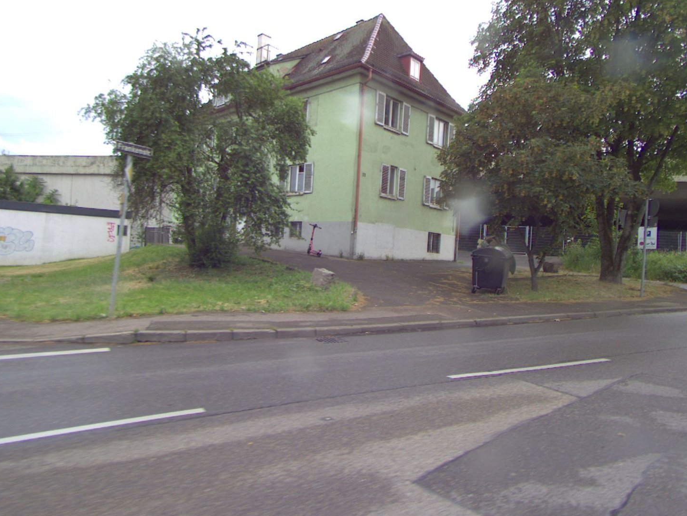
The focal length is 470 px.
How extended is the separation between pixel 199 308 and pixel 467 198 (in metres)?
11.0

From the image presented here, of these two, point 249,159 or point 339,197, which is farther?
point 339,197

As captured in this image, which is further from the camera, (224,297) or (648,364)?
(224,297)

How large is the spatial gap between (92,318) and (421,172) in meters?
17.6

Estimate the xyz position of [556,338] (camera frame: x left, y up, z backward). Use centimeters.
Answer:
(-383, -140, -877)

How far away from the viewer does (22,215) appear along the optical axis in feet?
79.0

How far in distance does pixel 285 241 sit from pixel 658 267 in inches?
771

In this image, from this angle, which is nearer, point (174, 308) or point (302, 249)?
point (174, 308)

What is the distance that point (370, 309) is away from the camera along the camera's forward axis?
10.6 m

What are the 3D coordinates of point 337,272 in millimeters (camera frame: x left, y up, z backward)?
(212, -456, -15428)

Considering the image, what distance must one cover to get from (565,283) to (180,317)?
14.1 meters

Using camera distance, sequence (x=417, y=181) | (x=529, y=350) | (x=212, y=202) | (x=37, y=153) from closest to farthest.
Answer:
1. (x=529, y=350)
2. (x=212, y=202)
3. (x=417, y=181)
4. (x=37, y=153)

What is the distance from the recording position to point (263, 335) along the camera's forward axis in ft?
26.8

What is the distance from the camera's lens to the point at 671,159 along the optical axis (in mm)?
21458

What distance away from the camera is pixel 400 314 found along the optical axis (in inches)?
407

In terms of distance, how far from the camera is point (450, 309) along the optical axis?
1136 centimetres

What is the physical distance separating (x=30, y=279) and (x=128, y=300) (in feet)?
24.2

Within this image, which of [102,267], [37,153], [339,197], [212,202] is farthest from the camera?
[37,153]

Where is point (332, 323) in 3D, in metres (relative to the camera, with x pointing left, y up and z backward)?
(0.23, -1.19, -8.93)

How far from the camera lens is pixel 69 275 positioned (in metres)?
15.3

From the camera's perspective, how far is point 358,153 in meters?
19.5

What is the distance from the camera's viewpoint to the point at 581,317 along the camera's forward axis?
11821mm

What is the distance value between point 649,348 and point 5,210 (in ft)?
90.9
